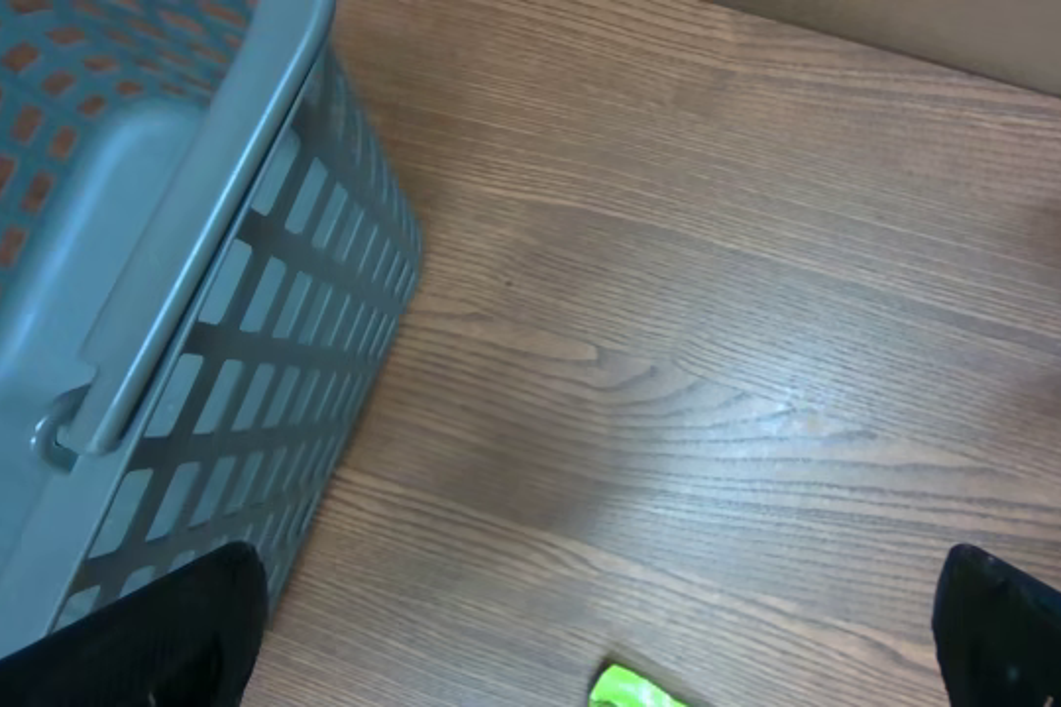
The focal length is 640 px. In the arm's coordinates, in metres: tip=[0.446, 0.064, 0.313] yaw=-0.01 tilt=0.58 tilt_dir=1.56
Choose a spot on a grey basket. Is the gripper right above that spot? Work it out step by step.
Grey basket: pixel (191, 238)
Spot straight below the gripper: (586, 467)
Error right in the image ≈ -0.095 m
Error up in the image ≈ 0.067 m
Image right, in the arm's axes = (cos(yaw), sin(yaw)) = (cos(-0.01), sin(-0.01)) = (1.000, -0.010)
Image up, in the arm's axes = (-sin(yaw), cos(yaw)) = (0.010, 1.000)
Move = error right · image right + error up · image up = -0.095 · (1.000, -0.010) + 0.067 · (0.010, 1.000) = (-0.094, 0.068) m
Goal = tip + move = (0.446, 0.064) + (-0.094, 0.068) = (0.352, 0.132) m
Length of the move = √((-0.094)² + 0.068²) = 0.116 m
Lined up (within 0.02 m)? 0.116 ≥ 0.02, so no
